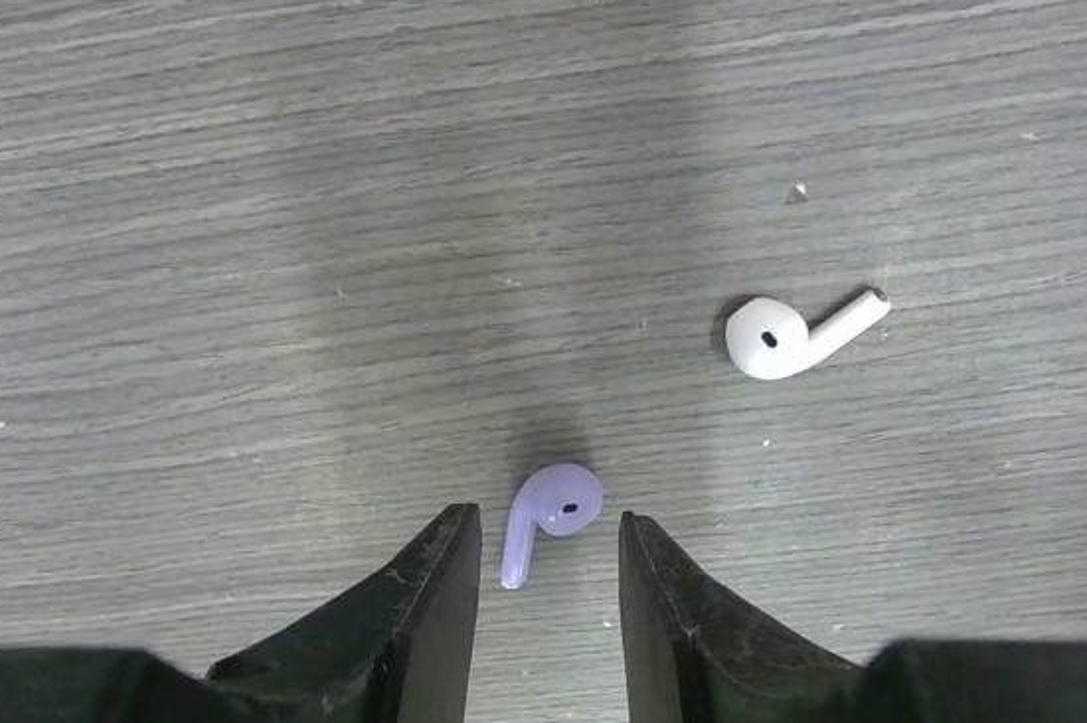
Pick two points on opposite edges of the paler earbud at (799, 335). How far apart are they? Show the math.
Actual size: about 2.8 cm
Endpoints: (726, 342), (864, 330)
Size in pixels = sqrt((864 - 726)^2 + (342 - 330)^2) = 139 px
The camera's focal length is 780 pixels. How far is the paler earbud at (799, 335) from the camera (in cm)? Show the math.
Depth = focal length * actual size / size in pixels = 780 * 2.8 / 139 = 15.7 cm
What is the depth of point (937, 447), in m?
0.167
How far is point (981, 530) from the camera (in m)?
0.172
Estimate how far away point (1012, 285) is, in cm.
15.6
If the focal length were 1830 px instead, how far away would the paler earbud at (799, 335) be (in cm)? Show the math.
Depth = focal length * actual size / size in pixels = 1830 * 2.8 / 139 = 36.9 cm
